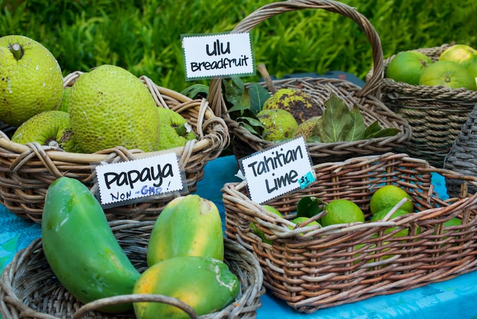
how long the green papaya near (84, 246) in real life
Roughly is fine.
0.2 m.
quick check: the green leaf near (334, 121) or the green papaya near (84, 246) closer to cam?
The green papaya.
Can you estimate how wide the green papaya near (84, 246) actually is? Roughly is fine.
0.1 m.
